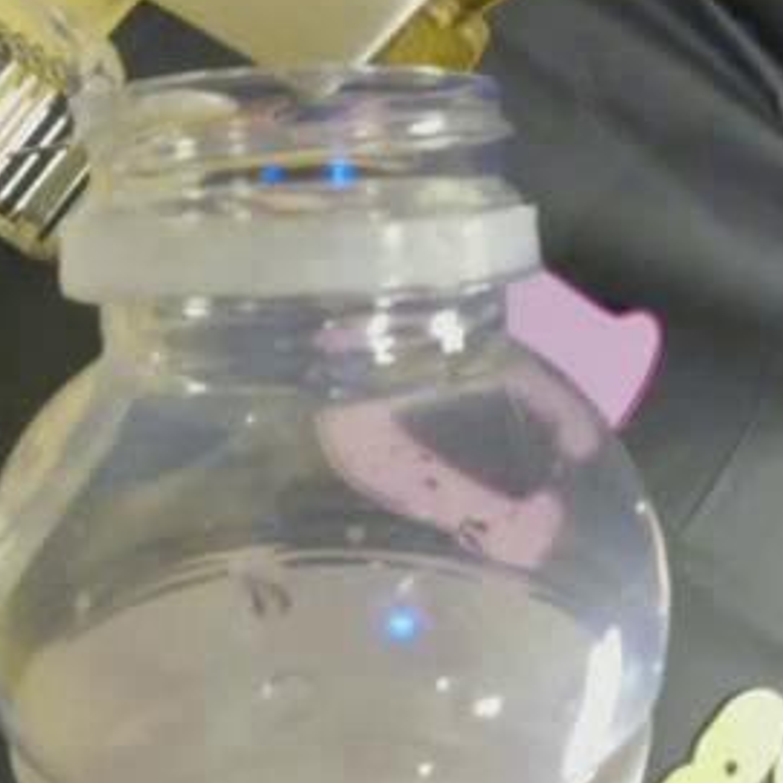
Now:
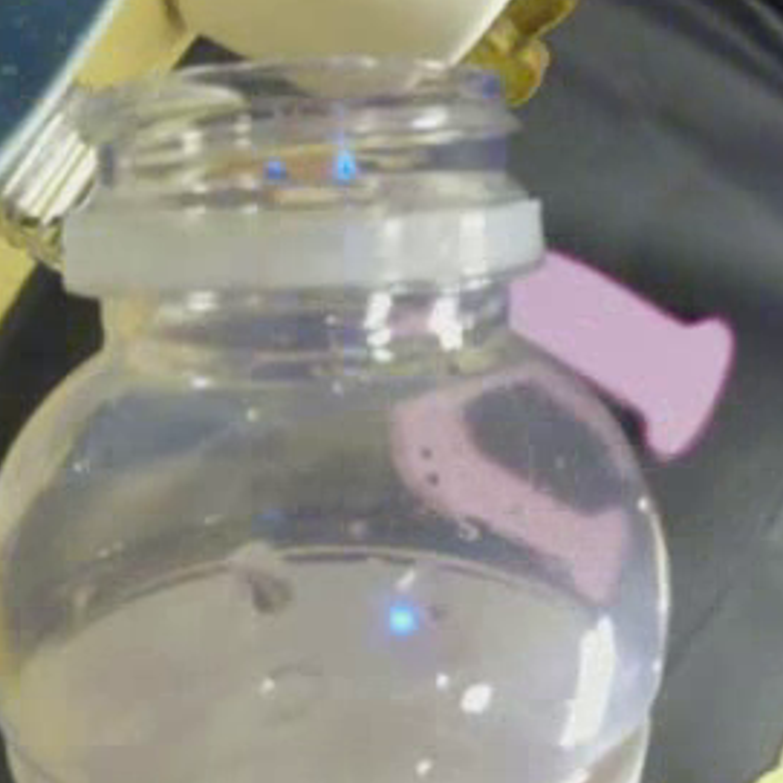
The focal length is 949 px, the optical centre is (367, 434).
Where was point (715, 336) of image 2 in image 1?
[642, 329]
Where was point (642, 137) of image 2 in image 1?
[584, 128]
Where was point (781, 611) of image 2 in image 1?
[696, 608]
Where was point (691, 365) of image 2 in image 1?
[619, 357]
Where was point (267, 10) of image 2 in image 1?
out of view
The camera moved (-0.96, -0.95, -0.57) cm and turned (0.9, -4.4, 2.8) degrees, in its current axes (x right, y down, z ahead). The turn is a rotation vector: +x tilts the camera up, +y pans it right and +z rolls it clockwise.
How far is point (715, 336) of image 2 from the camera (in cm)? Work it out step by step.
Same point in image 1: (642, 329)
Lens distortion: too large to triangulate
Estimated depth ≈ 91.4 cm
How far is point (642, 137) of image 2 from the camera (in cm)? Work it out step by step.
Same point in image 1: (584, 128)
Lens distortion: too large to triangulate
Estimated depth ≈ 88.2 cm
